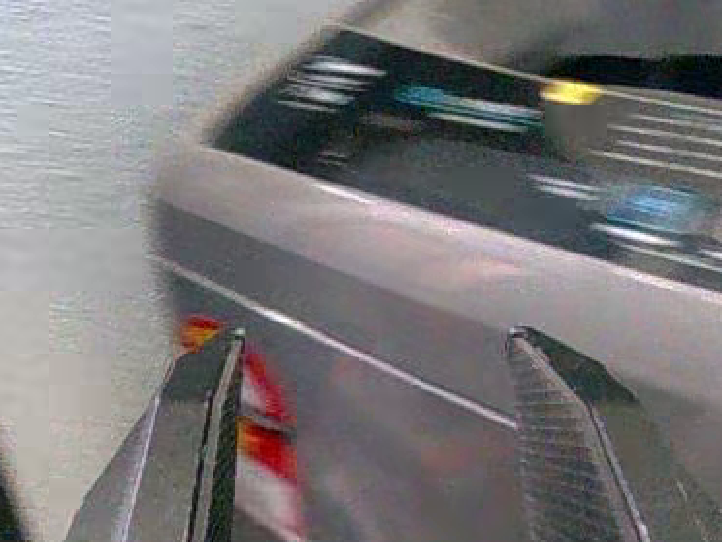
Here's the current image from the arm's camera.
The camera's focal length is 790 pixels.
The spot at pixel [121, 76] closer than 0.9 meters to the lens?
Yes
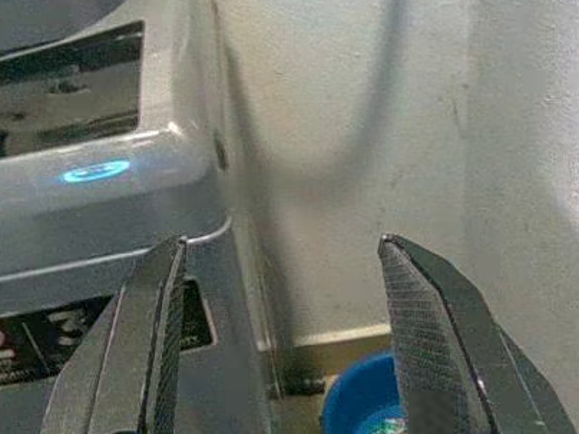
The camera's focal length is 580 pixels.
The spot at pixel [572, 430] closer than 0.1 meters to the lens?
Yes
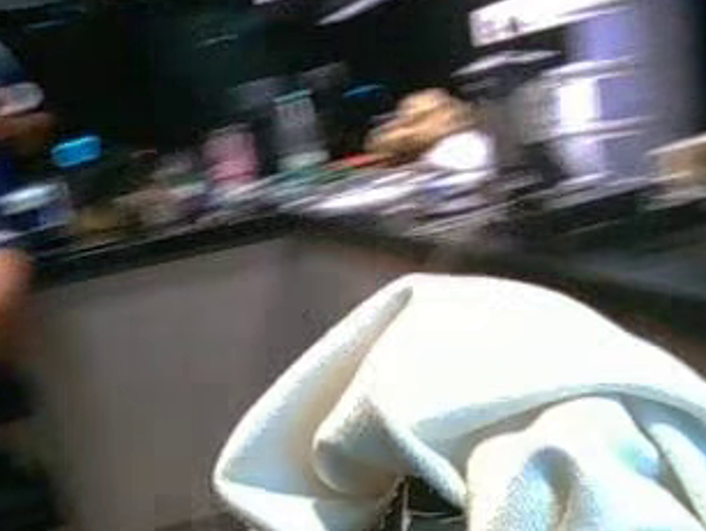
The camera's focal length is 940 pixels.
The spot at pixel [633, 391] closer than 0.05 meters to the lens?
No
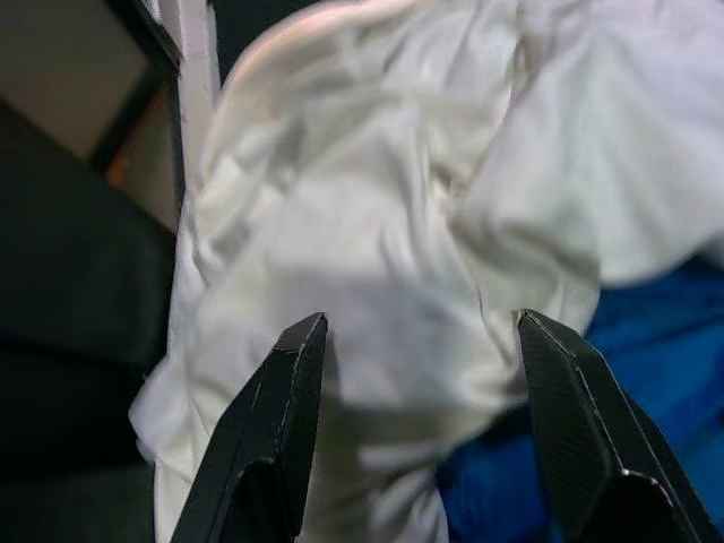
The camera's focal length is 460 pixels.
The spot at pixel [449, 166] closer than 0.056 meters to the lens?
No
